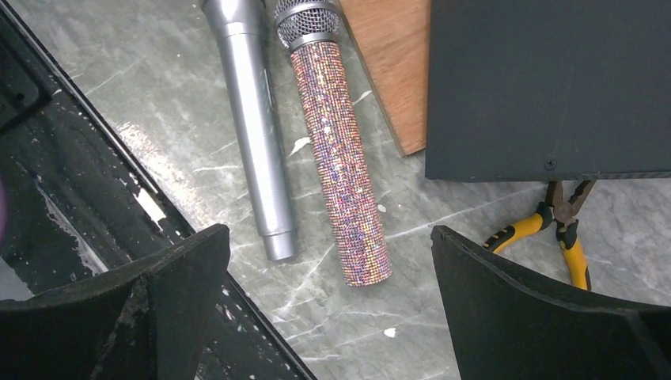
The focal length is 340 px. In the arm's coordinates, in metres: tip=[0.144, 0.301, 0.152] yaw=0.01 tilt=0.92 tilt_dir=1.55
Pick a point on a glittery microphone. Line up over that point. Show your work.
Glittery microphone: pixel (306, 19)
Where the gripper would land: (329, 220)
Offset right in the image ≈ -0.016 m
Offset up in the image ≈ 0.145 m
Image right, in the arm's axes = (cos(yaw), sin(yaw)) = (cos(0.01), sin(0.01)) = (1.000, 0.010)
Image up, in the arm's axes = (-sin(yaw), cos(yaw)) = (-0.010, 1.000)
Move = offset right × image right + offset up × image up = -0.016 × (1.000, 0.010) + 0.145 × (-0.010, 1.000) = (-0.017, 0.145) m
Goal = tip + move = (0.144, 0.301) + (-0.017, 0.145) = (0.127, 0.446) m
Length of the move = √((-0.017)² + 0.145²) = 0.146 m
Lined up to begin with (within 0.02 m)? 0.146 ≥ 0.02, so no
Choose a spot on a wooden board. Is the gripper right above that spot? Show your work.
Wooden board: pixel (388, 23)
Where the gripper would land: (329, 220)
Offset right in the image ≈ 0.050 m
Offset up in the image ≈ 0.164 m
Image right, in the arm's axes = (cos(yaw), sin(yaw)) = (cos(0.01), sin(0.01)) = (1.000, 0.010)
Image up, in the arm's axes = (-sin(yaw), cos(yaw)) = (-0.010, 1.000)
Move = offset right × image right + offset up × image up = 0.050 × (1.000, 0.010) + 0.164 × (-0.010, 1.000) = (0.048, 0.165) m
Goal = tip + move = (0.144, 0.301) + (0.048, 0.165) = (0.192, 0.466) m
Length of the move = √(0.048² + 0.165²) = 0.172 m
Lined up (within 0.02 m)? 0.172 ≥ 0.02, so no
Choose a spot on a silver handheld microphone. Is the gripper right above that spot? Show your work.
Silver handheld microphone: pixel (236, 17)
Where the gripper would land: (329, 220)
Offset right in the image ≈ -0.069 m
Offset up in the image ≈ 0.150 m
Image right, in the arm's axes = (cos(yaw), sin(yaw)) = (cos(0.01), sin(0.01)) = (1.000, 0.010)
Image up, in the arm's axes = (-sin(yaw), cos(yaw)) = (-0.010, 1.000)
Move = offset right × image right + offset up × image up = -0.069 × (1.000, 0.010) + 0.150 × (-0.010, 1.000) = (-0.071, 0.149) m
Goal = tip + move = (0.144, 0.301) + (-0.071, 0.149) = (0.073, 0.450) m
Length of the move = √((-0.071)² + 0.149²) = 0.165 m
Lined up (within 0.02 m)? 0.165 ≥ 0.02, so no
